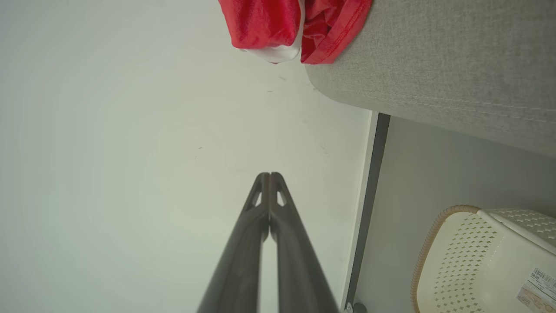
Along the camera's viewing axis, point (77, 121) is 0.536 m out.
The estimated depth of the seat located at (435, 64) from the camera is 0.144 m.
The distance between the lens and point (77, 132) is 0.547 m.
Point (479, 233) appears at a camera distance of 0.368 m.
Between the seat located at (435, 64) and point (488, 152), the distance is 0.400 m.
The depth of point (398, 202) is 0.665 m.
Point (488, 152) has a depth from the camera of 0.401 m.
